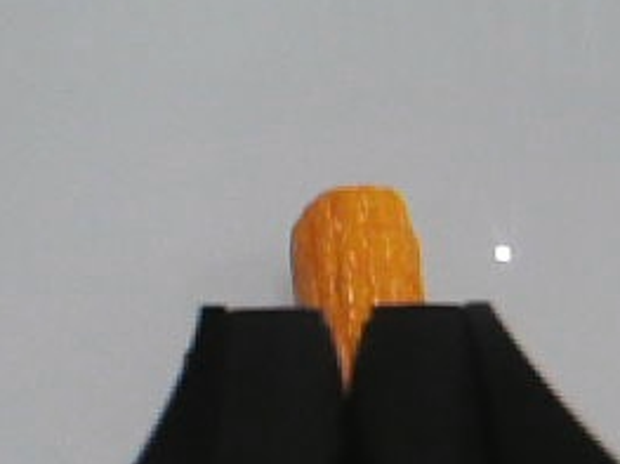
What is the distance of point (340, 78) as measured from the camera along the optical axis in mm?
559

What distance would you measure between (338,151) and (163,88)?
10.9cm

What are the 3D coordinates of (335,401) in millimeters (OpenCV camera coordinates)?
(2, 15, 105)

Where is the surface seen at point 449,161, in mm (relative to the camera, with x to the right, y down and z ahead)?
(59, -30, 492)

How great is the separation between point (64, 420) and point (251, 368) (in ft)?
0.932

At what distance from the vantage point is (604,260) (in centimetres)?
42.9

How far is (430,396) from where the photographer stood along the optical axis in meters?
0.105

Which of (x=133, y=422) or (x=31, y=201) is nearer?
(x=133, y=422)

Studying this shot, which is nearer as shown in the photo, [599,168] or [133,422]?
[133,422]

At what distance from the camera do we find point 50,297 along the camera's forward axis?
431mm

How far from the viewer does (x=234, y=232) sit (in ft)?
1.502

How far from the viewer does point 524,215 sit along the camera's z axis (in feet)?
1.497

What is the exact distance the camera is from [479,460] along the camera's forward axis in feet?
0.319

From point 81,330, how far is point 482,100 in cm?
22.1

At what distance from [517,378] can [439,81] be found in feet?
1.505

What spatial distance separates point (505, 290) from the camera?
0.419 metres

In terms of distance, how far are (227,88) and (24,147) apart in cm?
10.0

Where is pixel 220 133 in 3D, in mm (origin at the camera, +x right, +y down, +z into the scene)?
(-41, -45, 523)

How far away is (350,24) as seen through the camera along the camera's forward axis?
0.613 metres

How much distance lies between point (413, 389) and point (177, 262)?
13.51 inches
